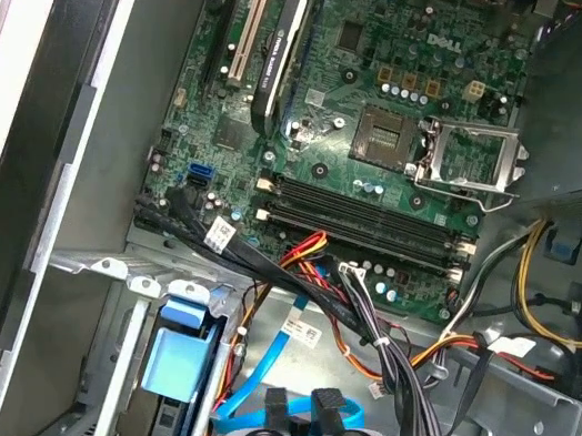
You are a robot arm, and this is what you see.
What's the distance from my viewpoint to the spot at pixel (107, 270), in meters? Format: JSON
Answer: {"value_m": 0.175}
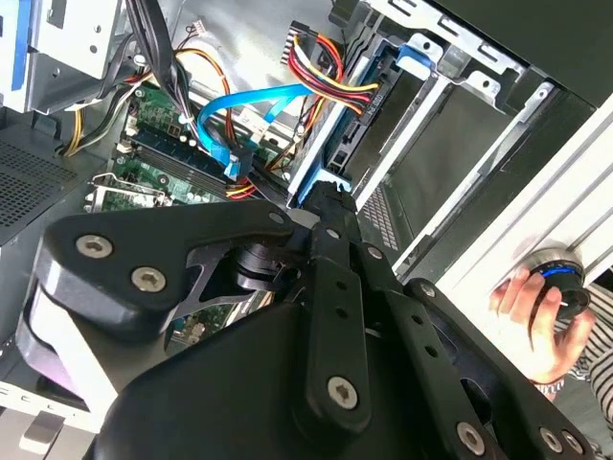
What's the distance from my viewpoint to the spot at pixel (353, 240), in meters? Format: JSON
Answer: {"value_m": 0.130}
